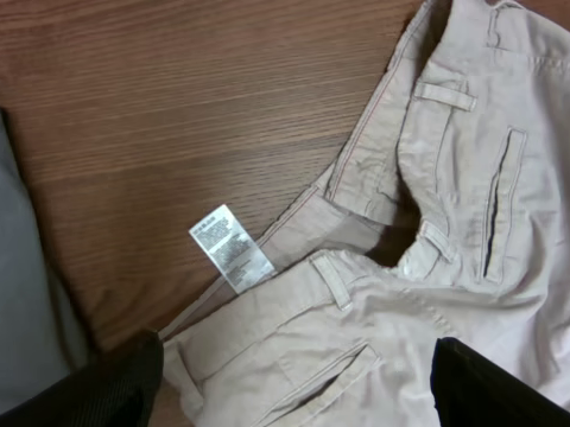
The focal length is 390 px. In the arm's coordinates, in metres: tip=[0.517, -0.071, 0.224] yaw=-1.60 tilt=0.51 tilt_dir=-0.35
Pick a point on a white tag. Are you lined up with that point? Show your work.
White tag: at (228, 244)
Spot straight below the gripper: (249, 262)
Offset right in the image ≈ -0.017 m
Offset up in the image ≈ 0.014 m
Image right, in the arm's axes = (cos(yaw), sin(yaw)) = (cos(-1.60), sin(-1.60)) = (-0.029, -1.000)
Image up, in the arm's axes = (-sin(yaw), cos(yaw)) = (1.000, -0.029)
Move = offset right × image right + offset up × image up = -0.017 × (-0.029, -1.000) + 0.014 × (1.000, -0.029) = (0.014, 0.017) m
Target = tip + move = (0.517, -0.071) + (0.014, 0.017) = (0.531, -0.054) m
Distance to move = √(0.014² + 0.017²) = 0.022 m
Lined up (within 0.02 m)? 0.022 ≥ 0.02, so no
